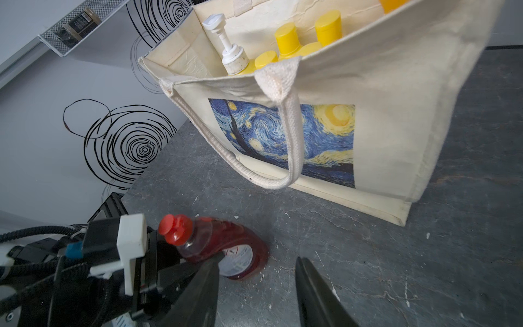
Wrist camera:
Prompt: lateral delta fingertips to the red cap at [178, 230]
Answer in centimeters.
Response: From here, 8.5 centimeters left.

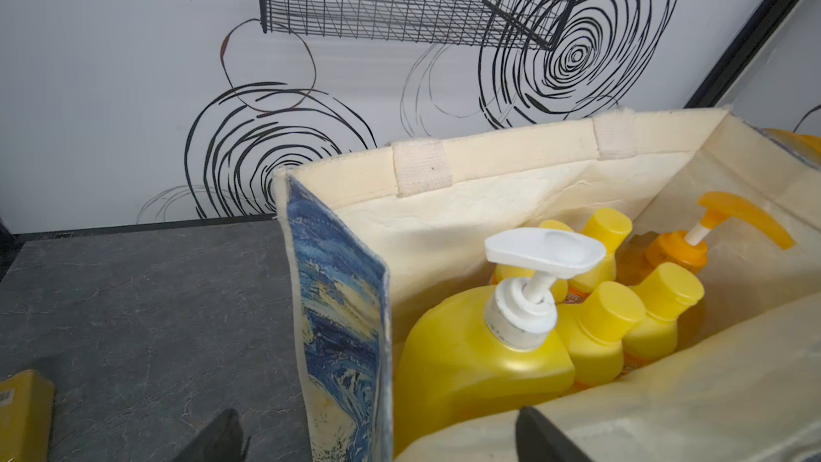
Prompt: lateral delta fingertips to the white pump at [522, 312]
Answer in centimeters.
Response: From here, 7.7 centimeters right.

